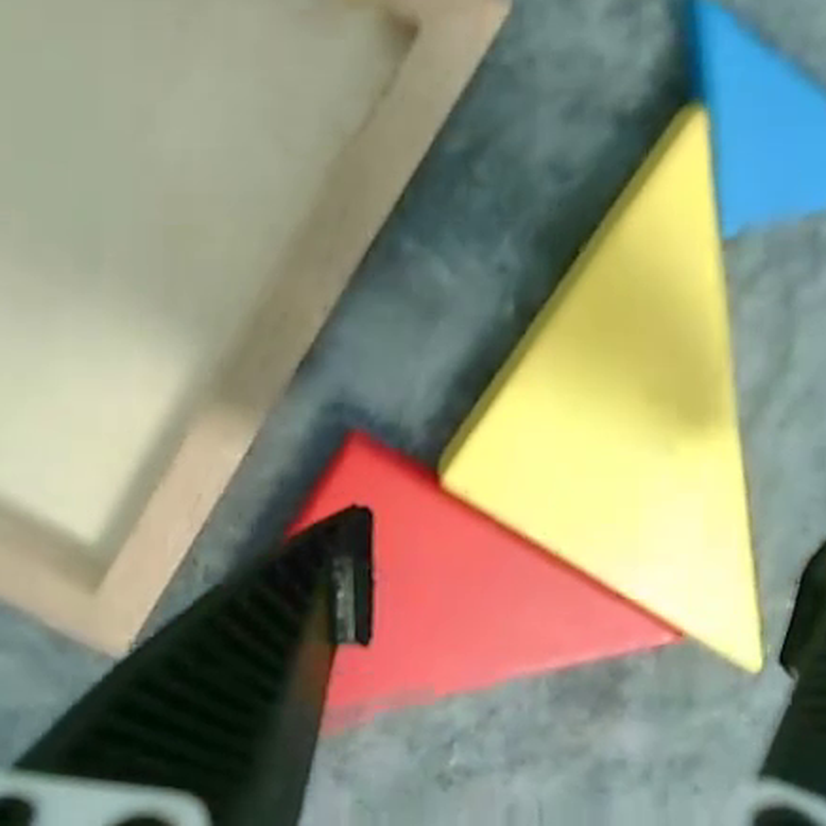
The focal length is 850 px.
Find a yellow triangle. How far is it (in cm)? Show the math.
Location: (600, 447)
Endpoints: (473, 414), (732, 387)
Size in the image = √((732 − 473)² + (414 − 387)²) = 260 px
Physical size ≈ 4.1 cm
Depth = focal length × physical size ÷ size in the image = 850 × 4.1 ÷ 260 = 13.4 cm
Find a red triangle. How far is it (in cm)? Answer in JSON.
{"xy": [477, 609], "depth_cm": 14.4}
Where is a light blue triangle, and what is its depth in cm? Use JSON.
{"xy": [796, 154], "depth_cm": 12.6}
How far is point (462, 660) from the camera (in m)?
0.146
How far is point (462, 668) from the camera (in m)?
0.147
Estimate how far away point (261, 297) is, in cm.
13.7
